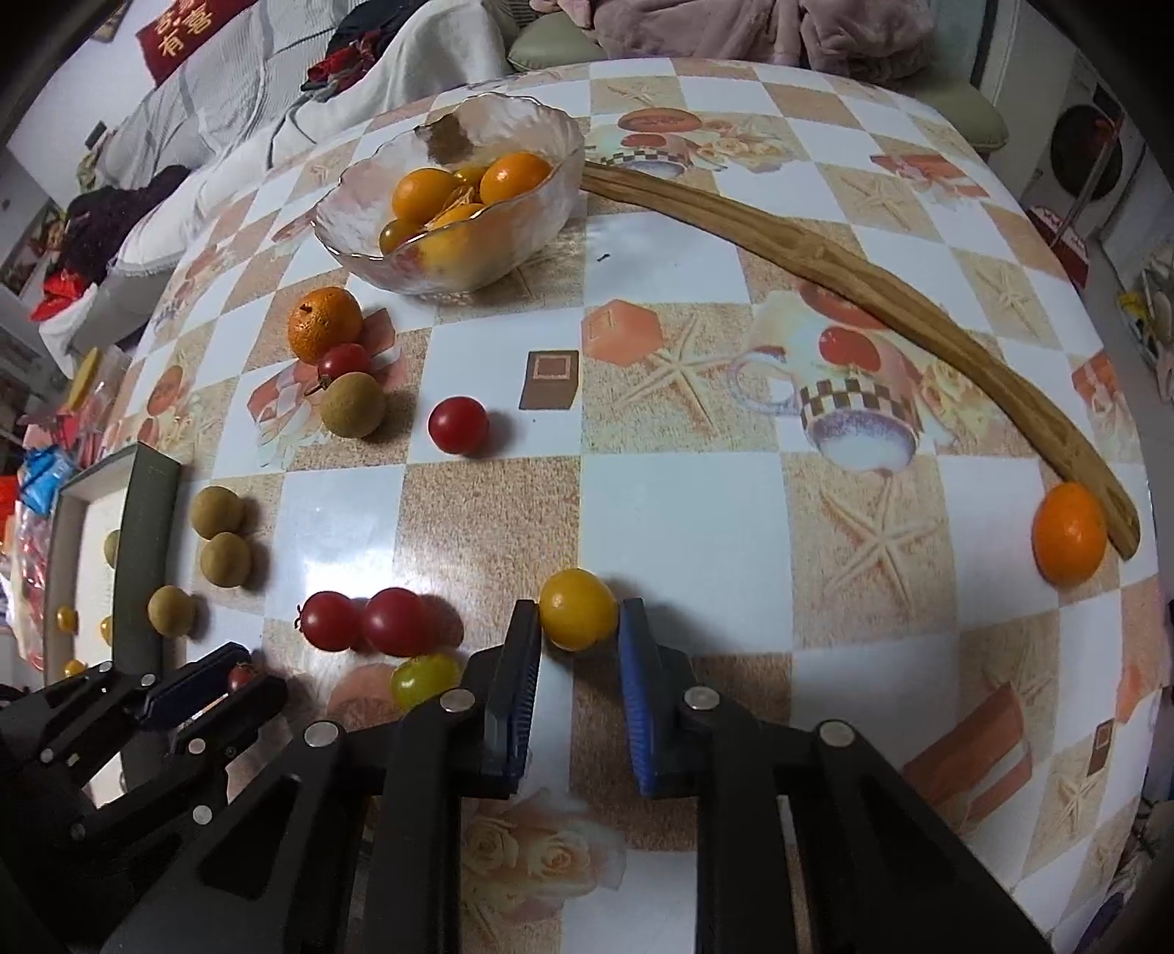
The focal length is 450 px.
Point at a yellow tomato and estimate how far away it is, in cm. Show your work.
Pixel: (577, 607)
Endpoints: (560, 571), (593, 645)
Size in pixels = sqrt((593 - 560)^2 + (645 - 571)^2) = 81 px
True size: about 2.1 cm
Depth = focal length * true size / size in pixels = 450 * 2.1 / 81 = 11.7 cm
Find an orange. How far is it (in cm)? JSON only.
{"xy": [515, 173], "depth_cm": 15.6}
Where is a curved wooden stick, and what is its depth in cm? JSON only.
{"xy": [784, 243], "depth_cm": 15.1}
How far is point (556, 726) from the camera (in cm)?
12.3
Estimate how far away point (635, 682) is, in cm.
8.3
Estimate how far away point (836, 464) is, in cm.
13.1
